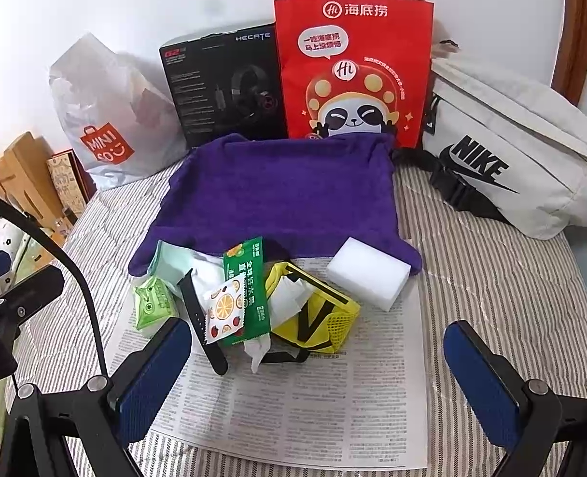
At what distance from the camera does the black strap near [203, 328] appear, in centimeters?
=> 30.7 centimeters
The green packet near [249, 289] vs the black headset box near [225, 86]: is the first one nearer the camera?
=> yes
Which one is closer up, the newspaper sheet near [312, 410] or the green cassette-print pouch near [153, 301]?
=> the newspaper sheet
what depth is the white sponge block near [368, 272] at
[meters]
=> 0.309 meters
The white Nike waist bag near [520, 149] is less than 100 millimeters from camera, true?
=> no
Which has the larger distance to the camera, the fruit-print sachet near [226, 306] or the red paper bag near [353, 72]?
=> the red paper bag
